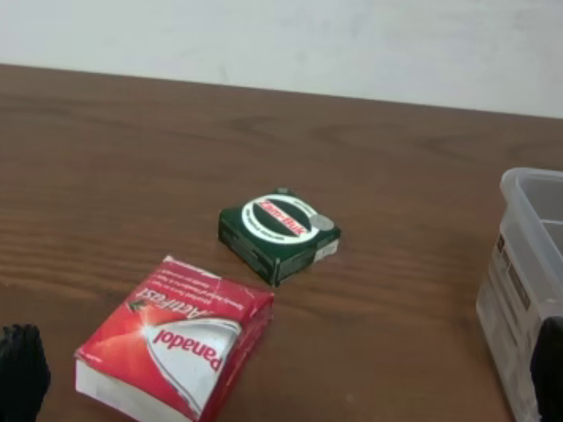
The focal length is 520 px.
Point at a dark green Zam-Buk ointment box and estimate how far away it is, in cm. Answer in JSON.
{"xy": [279, 234], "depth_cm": 34.7}
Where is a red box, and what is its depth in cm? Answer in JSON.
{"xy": [163, 356], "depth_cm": 24.6}
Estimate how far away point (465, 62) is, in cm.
59.7
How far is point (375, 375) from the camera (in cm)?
29.1
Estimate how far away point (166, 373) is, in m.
0.239
